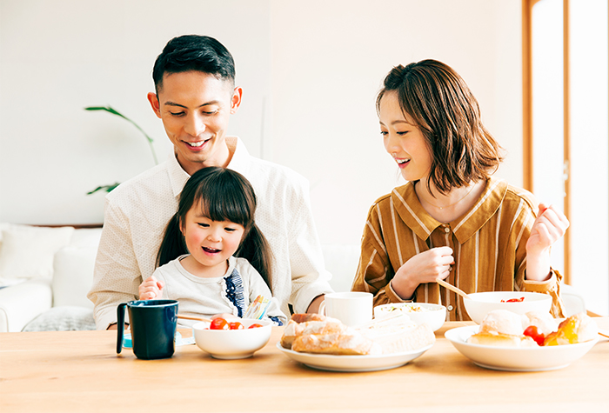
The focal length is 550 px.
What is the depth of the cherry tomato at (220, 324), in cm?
90.8
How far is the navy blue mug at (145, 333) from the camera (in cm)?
90.0
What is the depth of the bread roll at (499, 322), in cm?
79.5
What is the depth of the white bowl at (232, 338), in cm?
87.5
